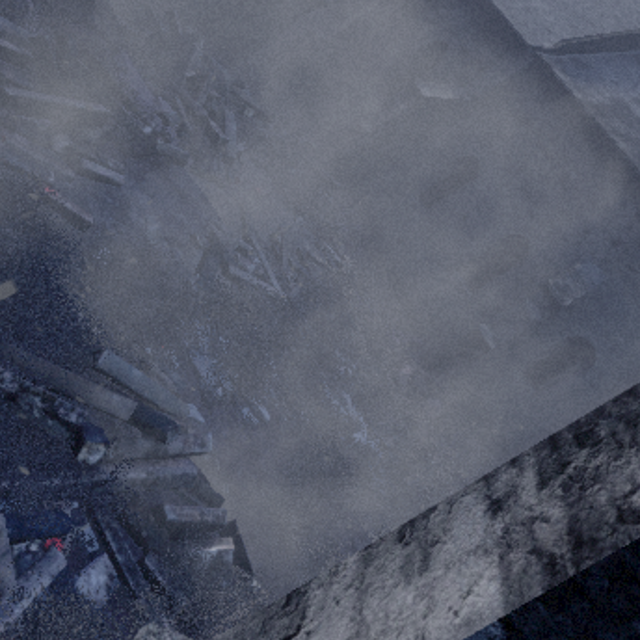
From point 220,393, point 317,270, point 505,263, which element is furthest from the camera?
point 505,263

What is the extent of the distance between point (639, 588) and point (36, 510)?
4.62m

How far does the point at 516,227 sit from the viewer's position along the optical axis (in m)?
14.6

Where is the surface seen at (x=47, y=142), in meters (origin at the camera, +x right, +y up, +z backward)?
(-3.14, 2.15, -7.40)

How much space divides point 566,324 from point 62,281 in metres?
11.5

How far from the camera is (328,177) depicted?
634 inches

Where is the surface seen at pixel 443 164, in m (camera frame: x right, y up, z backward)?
(3.53, 4.43, -16.17)

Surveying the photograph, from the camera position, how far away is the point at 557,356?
47.1ft

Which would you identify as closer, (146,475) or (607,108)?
(146,475)

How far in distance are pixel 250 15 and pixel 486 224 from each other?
7.90 meters

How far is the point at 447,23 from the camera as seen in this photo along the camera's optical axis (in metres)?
16.9

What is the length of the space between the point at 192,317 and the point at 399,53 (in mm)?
13547

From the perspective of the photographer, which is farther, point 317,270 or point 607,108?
point 607,108

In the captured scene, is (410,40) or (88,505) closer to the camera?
(88,505)

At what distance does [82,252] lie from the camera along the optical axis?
6.91 meters

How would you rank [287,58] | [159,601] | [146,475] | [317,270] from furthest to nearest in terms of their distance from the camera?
1. [287,58]
2. [317,270]
3. [146,475]
4. [159,601]

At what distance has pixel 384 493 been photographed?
1002 centimetres

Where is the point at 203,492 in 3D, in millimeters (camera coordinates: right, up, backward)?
(-1046, -1589, -6399)

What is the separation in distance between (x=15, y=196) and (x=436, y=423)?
9626 millimetres

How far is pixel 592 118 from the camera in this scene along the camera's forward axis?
13481 mm

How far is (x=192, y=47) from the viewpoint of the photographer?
38.9 ft

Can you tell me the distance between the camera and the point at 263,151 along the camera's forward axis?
538 inches

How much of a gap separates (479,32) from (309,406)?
12993 millimetres
